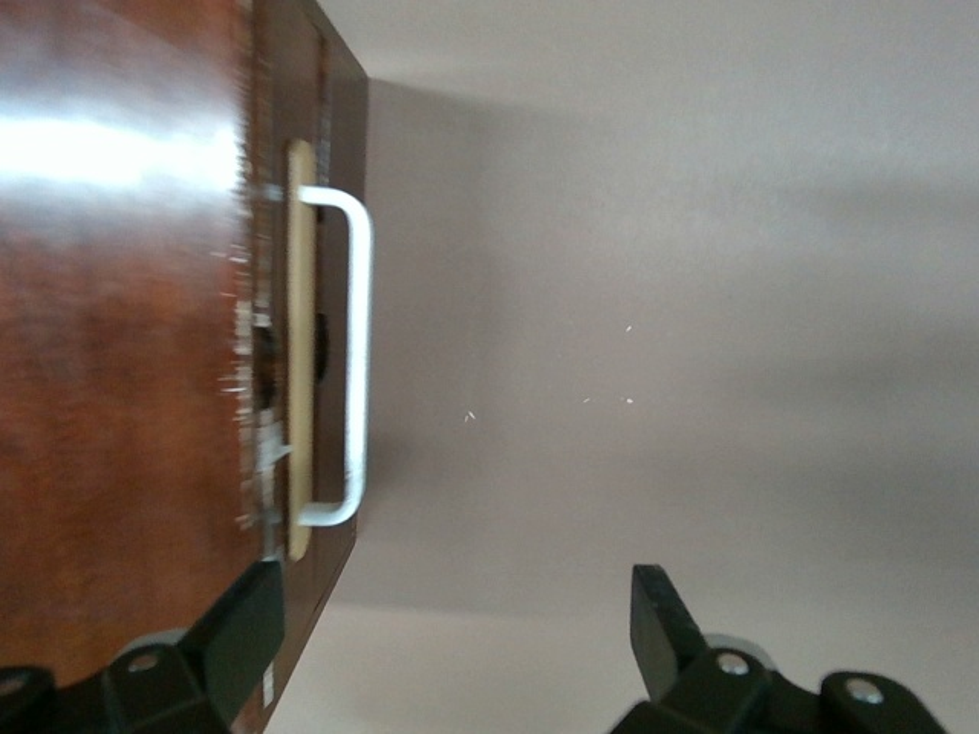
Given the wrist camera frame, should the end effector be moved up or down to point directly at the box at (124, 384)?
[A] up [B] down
A
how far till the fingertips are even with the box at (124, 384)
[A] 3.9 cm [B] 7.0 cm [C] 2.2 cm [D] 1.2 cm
B
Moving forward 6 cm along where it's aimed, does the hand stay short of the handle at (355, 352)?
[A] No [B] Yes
B
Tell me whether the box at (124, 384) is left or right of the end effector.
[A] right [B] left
B
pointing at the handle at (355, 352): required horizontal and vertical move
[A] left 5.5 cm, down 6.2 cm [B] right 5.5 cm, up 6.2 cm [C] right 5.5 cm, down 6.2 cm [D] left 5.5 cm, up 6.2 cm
D
